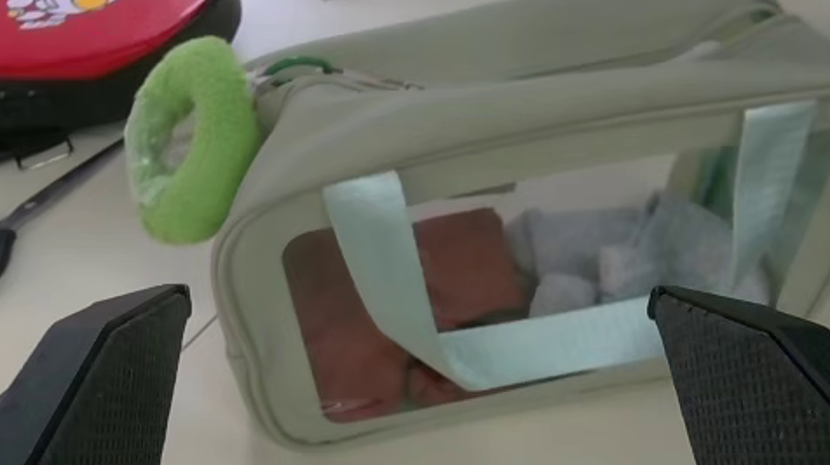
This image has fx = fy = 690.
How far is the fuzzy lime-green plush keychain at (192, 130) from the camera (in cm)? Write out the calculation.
Real size ≈ 6.7 cm
Endpoints: (146, 229), (231, 49)
Size in the image = √((231 − 146)² + (229 − 49)²) = 199 px
Depth = focal length × real size ÷ size in the image = 690 × 6.7 ÷ 199 = 23.2 cm
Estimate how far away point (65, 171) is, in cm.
43.6
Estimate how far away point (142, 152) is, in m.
0.24
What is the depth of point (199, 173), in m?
0.22
